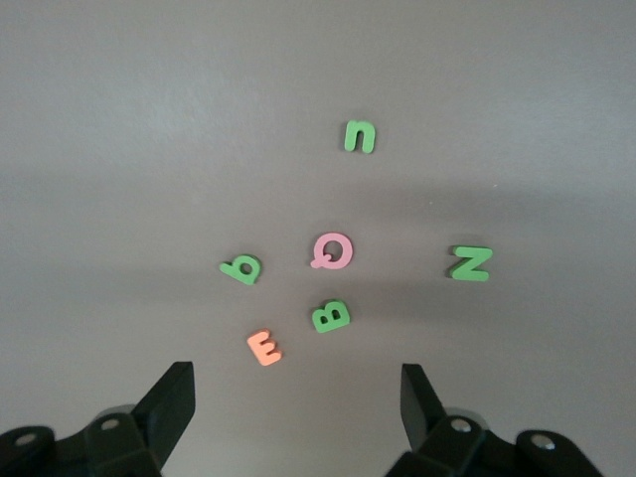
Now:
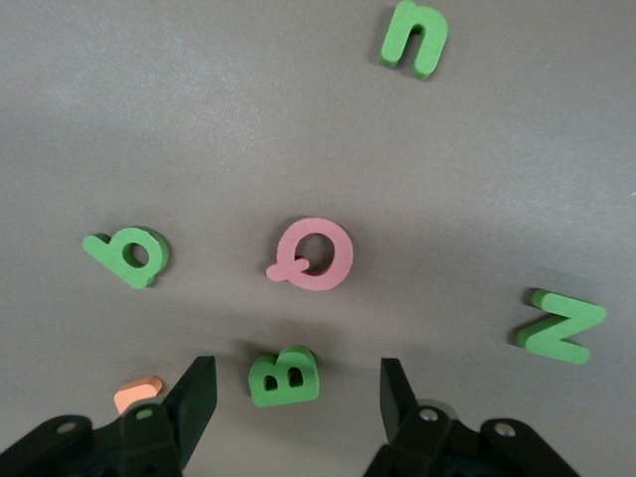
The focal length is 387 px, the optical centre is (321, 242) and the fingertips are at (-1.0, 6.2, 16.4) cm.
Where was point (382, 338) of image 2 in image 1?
[377, 286]
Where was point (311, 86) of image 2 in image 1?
[314, 168]
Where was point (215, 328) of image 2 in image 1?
[290, 297]
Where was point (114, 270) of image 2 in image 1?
[236, 278]
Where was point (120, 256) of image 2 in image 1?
[238, 270]
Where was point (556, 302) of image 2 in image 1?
[463, 251]
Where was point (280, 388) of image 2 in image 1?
[329, 321]
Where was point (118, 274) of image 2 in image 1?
[239, 279]
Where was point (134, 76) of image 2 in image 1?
[227, 182]
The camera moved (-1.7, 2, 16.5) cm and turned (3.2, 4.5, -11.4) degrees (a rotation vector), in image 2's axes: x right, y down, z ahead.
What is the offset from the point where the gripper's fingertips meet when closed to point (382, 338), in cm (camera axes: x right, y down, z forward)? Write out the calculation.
In image 1: (377, 286)
Lens distortion: small
Without the rotation = (377, 286) rotated by (-3.2, -4.5, 11.4) degrees = (335, 315)
Disparity in x = 335 - 382 = -47 px
Pixels from centre = 335 - 321 = 14 px
Depth = (focal length * move right - pixels from centre * move ahead) / disparity = (387 * (-1.7) - 14 * 16.5) / (-47) = (-657.9 - 231) / (-47) = -888.9 / (-47) = 18.9 cm
Right of the camera = (x - centre x) * depth / focal length = (382 - 321) * 18.9 / 387 = 3.0 cm
Down from the camera = (y - centre y) * depth / focal length = (338 - 242) * 18.9 / 387 = 4.7 cm
Offset = (right, down, depth) - fingertips = (3.0, 4.7, 18.9) - (-1.0, 6.2, 16.4) = (4.0, -1.5, 2.5) cm
Would closing now pinch that exact spot? no
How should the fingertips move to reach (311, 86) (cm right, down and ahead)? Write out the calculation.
In image 1: (314, 168)
Lens distortion: small
Without the rotation = (314, 168) rotated by (-3.2, -4.5, 11.4) degrees = (296, 187)
Disparity in y = 187 - 86 = 101 px
Pixels from centre = 187 - 242 = -55 px
Depth = (focal length * move down - pixels from centre * move ahead) / disparity = (387 * 2 - (-55) * 16.5) / 101 = (774 - (-907.5)) / 101 = 1681.5 / 101 = 16.6 cm
Right of the camera = (x - centre x) * depth / focal length = (311 - 321) * 16.6 / 387 = -0.4 cm
Down from the camera = (y - centre y) * depth / focal length = (86 - 242) * 16.6 / 387 = -6.7 cm
Offset = (right, down, depth) - fingertips = (-0.4, -6.7, 16.6) - (-1.0, 6.2, 16.4) = (0.6, -12.9, 0.2) cm
Would closing now pinch that exact spot? no
